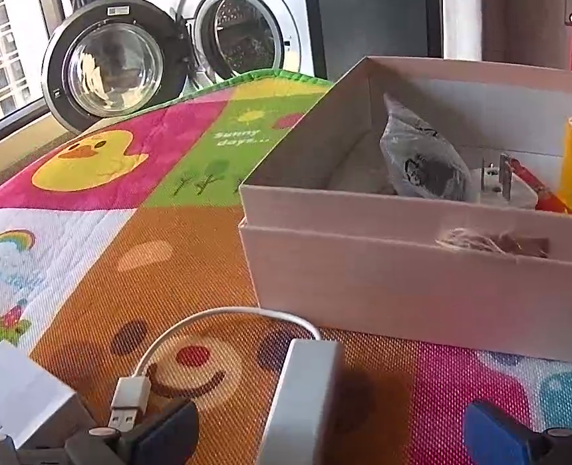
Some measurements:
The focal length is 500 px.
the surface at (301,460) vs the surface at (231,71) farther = The surface at (231,71)
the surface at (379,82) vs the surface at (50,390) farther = The surface at (379,82)
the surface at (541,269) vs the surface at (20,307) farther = The surface at (20,307)
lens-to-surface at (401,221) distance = 0.173 m
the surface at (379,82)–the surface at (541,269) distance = 0.220 m
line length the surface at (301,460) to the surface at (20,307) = 0.213 m
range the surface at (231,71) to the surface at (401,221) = 1.624 m
